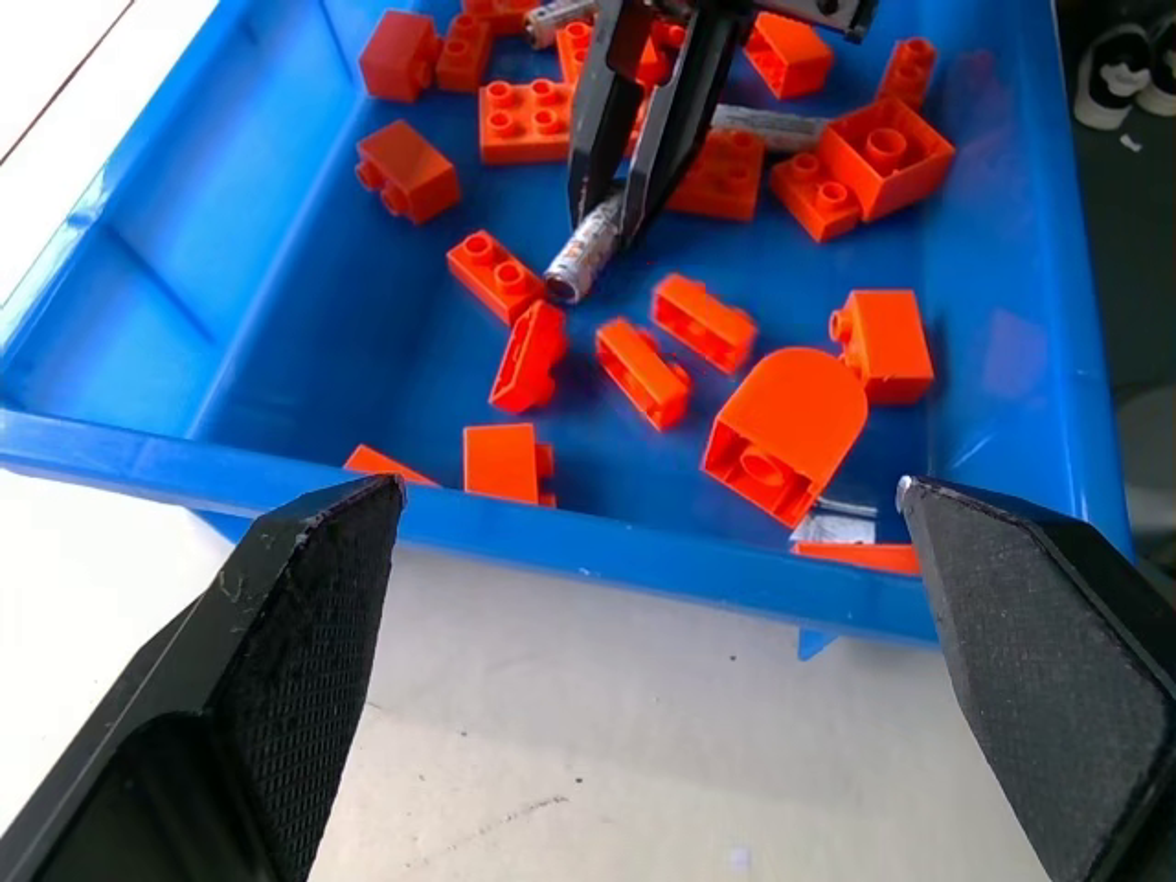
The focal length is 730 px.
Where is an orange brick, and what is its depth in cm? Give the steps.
Pixel: (414, 179)
Opposite edges: (369, 136), (443, 210)
Size in pixels = √((443 − 369)² + (210 − 136)²) = 105 px
Actual size ≈ 3.3 cm
Distance = focal length × actual size ÷ size in pixels = 730 × 3.3 ÷ 105 = 22.9 cm
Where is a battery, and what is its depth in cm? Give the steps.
Pixel: (590, 248)
Opposite edges: (571, 235), (608, 260)
Size in pixels = √((608 − 571)² + (260 − 235)²) = 45 px
Actual size ≈ 1.3 cm
Distance = focal length × actual size ÷ size in pixels = 730 × 1.3 ÷ 45 = 21.1 cm
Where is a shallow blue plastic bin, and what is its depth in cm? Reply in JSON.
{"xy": [226, 322], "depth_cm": 20.8}
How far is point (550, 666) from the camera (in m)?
0.178
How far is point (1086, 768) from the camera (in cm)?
6.4
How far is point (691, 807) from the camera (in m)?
0.163
